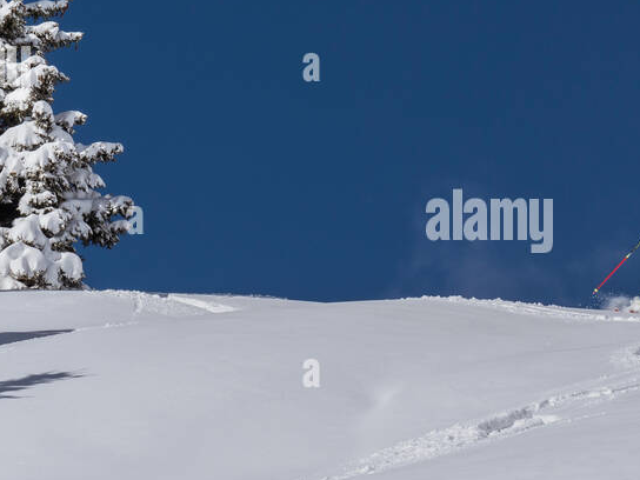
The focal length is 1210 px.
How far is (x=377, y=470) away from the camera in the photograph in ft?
32.1

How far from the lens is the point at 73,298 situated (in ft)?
82.5

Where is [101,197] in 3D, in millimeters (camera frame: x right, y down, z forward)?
(-5819, -1141, 33912)

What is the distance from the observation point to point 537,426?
1051cm

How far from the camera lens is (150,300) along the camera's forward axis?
24809 mm

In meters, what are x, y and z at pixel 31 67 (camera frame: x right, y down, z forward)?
(-7.59, -4.57, 33.79)

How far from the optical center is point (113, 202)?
111 feet

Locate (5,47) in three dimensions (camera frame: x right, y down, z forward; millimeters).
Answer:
(-8388, -5174, 34364)

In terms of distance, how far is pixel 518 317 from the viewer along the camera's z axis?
17.6 m

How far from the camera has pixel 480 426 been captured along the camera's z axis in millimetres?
10796

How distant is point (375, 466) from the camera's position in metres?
10.1

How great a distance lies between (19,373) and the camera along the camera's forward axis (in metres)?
13.6
